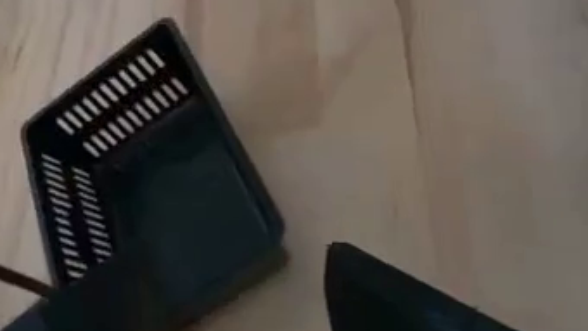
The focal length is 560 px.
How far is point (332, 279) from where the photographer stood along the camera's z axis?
105mm

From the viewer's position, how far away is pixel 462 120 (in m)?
0.280

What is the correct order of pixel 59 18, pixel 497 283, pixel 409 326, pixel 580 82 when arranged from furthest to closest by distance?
pixel 59 18, pixel 580 82, pixel 497 283, pixel 409 326

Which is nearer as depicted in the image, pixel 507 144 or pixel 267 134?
pixel 507 144

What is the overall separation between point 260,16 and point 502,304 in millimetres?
218

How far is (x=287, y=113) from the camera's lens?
0.317 metres

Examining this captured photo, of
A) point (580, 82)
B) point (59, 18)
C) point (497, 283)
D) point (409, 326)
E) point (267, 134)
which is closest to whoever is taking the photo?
point (409, 326)

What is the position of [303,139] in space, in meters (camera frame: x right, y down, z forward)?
(0.004, -0.014, 0.305)

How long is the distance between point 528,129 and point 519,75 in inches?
1.13

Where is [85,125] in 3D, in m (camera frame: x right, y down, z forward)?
(-0.127, -0.024, 0.326)

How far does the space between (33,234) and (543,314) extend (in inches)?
11.30

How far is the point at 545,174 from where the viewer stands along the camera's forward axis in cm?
25.6

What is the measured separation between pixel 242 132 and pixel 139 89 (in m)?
0.068

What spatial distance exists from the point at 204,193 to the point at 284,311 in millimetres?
82

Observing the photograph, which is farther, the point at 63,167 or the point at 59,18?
the point at 59,18

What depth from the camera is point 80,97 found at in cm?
31.8

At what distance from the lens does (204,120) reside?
13.01 inches

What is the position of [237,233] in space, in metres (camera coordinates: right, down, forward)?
(-0.030, 0.035, 0.290)

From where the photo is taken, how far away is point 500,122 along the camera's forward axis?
273mm

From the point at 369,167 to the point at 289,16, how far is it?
0.390ft

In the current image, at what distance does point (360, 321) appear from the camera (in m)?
0.092

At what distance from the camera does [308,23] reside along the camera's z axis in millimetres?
340

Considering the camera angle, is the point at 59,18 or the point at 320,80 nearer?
the point at 320,80
